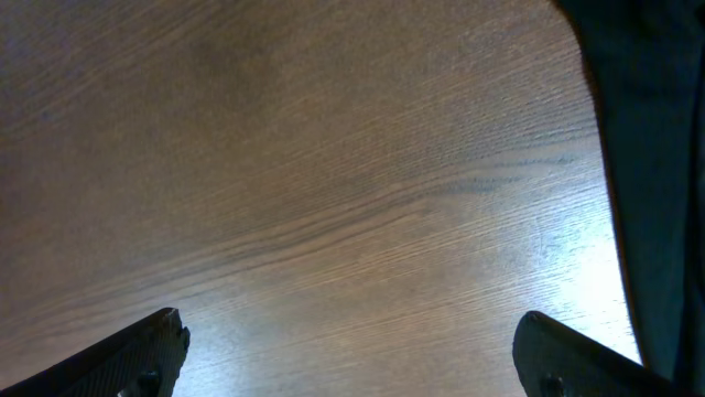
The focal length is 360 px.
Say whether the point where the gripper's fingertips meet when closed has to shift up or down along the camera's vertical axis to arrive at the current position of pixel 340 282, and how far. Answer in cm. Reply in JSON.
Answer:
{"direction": "down", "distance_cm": 3.1}

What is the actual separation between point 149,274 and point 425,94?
10.59 inches

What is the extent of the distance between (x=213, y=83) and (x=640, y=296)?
325 millimetres

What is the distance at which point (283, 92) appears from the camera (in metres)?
0.246

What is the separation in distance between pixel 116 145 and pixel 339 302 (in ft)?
0.706

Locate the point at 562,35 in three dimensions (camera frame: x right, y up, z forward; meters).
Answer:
(0.126, 0.095, 0.209)

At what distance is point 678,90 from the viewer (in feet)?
0.655

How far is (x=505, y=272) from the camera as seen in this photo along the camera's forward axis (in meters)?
0.251

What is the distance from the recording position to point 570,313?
0.822ft

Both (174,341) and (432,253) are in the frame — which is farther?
(432,253)

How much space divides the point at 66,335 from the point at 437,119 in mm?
395

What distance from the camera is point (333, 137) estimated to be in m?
0.248

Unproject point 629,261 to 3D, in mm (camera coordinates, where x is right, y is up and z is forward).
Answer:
(184, -42, 232)

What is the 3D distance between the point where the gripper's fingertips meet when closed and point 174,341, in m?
0.045

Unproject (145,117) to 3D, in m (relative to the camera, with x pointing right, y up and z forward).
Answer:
(-0.154, 0.060, 0.269)

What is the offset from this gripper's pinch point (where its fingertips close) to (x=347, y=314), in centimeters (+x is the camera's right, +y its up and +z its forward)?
(-0.1, -5.8, 18.8)

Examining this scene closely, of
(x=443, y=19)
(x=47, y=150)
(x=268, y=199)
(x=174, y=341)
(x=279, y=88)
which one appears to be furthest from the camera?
(x=47, y=150)

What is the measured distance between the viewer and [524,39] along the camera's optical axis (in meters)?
0.213

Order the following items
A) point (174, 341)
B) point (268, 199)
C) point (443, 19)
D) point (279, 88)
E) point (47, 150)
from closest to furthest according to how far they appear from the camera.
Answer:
point (174, 341), point (443, 19), point (279, 88), point (268, 199), point (47, 150)

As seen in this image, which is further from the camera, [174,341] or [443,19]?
[443,19]

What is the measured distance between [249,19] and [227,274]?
19.2 cm

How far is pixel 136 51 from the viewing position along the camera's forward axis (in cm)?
25.7

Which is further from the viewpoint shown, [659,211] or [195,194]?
[195,194]

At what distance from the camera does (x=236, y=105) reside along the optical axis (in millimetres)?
254

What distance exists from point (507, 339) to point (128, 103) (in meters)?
0.335

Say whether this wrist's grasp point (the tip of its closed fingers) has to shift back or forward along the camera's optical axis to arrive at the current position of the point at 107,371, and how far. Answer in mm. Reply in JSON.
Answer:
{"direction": "back", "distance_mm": 29}

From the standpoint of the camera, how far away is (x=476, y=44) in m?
0.218
